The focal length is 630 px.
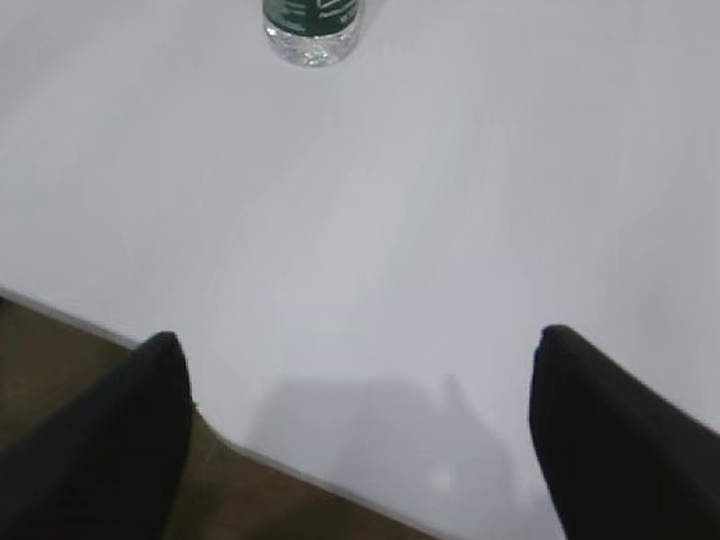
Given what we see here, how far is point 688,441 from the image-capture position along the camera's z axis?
81mm

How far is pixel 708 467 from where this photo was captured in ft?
0.246

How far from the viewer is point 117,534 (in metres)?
0.090

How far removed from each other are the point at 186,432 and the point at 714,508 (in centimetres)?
8.6

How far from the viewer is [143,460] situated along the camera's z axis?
0.099 m

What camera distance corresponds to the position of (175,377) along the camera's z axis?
0.367ft

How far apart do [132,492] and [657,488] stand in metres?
0.071

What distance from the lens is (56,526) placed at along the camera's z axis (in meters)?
0.072

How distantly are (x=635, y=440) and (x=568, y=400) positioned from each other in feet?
0.065

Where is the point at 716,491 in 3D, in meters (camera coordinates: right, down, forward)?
(0.039, 0.024, 0.070)

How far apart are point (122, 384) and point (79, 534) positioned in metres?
0.023

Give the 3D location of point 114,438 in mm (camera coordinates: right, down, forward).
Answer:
(-33, 23, 89)

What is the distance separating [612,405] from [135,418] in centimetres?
6.9

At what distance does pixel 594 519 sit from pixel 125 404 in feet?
0.233

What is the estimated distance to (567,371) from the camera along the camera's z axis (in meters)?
0.103

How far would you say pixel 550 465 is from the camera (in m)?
0.113

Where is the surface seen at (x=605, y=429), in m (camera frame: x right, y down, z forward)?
(0.035, 0.023, 0.091)

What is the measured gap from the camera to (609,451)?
0.297ft
